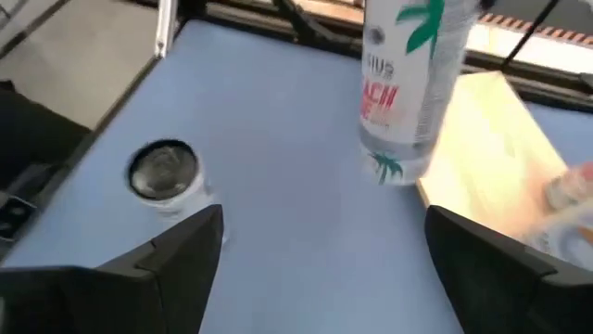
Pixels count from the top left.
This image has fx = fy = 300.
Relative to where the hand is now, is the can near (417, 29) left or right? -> right
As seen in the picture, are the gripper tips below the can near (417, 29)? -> yes
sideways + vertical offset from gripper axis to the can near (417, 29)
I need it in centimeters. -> 4.7 cm right; 6.8 cm up
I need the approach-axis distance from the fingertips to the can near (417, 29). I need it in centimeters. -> ~6.9 cm
